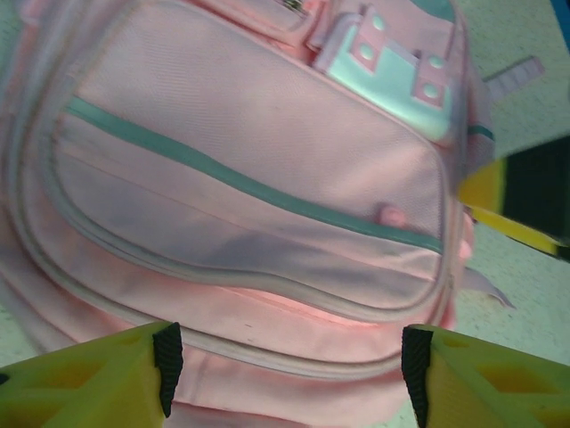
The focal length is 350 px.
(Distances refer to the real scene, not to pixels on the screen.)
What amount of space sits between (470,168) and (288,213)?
0.542ft

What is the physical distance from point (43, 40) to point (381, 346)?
233 mm

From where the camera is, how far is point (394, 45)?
0.257 meters

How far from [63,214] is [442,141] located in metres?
0.244

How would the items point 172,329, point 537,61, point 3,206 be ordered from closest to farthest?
1. point 172,329
2. point 3,206
3. point 537,61

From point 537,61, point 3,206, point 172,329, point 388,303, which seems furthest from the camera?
point 537,61

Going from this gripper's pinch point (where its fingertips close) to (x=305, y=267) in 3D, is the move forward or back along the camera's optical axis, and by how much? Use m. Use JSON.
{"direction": "forward", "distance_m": 0.082}

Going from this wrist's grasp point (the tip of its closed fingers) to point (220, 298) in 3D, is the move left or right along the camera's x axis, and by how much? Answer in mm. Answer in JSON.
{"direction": "left", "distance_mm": 32}

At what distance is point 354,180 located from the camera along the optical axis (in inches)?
7.98

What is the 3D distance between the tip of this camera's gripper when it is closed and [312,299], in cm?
7.8

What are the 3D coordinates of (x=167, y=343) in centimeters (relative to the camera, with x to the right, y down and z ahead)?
(-2.9, 3.2, 8.5)

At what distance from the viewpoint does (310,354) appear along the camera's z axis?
17.3 cm

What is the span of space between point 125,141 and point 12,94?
2.28 inches

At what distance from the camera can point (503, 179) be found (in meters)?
0.202

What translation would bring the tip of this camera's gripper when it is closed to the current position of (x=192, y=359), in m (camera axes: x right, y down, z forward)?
(-0.044, 0.033, 0.066)

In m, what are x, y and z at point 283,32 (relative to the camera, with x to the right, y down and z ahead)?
(-0.001, -0.113, 0.216)

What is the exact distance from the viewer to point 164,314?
15.6cm

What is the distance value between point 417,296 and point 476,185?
0.271 ft

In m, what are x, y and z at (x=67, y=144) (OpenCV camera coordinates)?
(-0.098, -0.031, 0.154)

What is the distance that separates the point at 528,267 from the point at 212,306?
38.4 cm

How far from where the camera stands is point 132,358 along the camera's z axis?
0.230ft

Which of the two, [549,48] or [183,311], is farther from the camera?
[549,48]

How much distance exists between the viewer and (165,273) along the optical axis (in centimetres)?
15.6

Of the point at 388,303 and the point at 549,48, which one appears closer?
the point at 388,303

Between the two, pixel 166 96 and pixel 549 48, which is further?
pixel 549 48

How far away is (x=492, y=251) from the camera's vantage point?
14.67 inches

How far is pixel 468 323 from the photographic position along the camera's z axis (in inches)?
13.32
